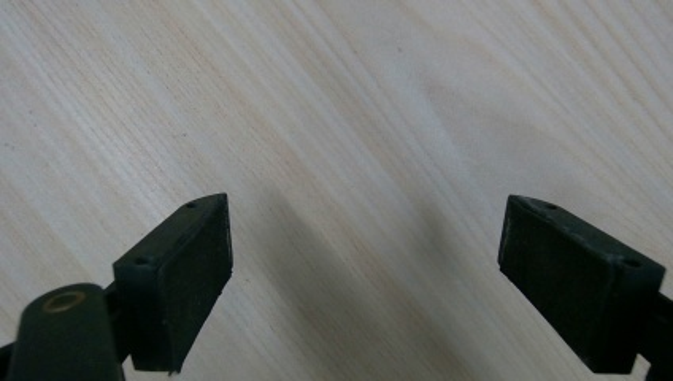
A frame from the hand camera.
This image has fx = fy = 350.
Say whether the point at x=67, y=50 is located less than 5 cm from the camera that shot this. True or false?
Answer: false
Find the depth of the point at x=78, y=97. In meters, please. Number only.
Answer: 0.118
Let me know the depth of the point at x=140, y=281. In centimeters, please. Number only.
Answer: 6.1
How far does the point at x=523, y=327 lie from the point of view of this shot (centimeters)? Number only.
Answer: 12.2
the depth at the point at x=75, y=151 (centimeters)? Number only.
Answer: 11.7
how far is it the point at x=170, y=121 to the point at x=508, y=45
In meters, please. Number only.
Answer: 0.124
